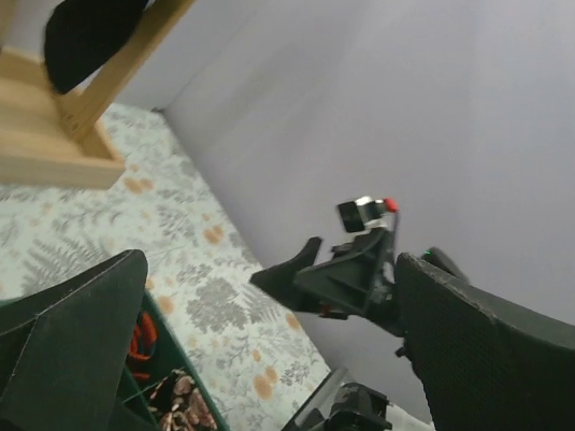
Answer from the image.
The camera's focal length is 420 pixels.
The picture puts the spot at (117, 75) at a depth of 62.8 centimetres.
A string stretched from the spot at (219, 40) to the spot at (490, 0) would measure 56.0 centimetres.
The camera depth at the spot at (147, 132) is 90.8 centimetres.
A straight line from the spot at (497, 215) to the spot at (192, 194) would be 58.8 centimetres long.
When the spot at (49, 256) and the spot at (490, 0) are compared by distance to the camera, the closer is the spot at (49, 256).
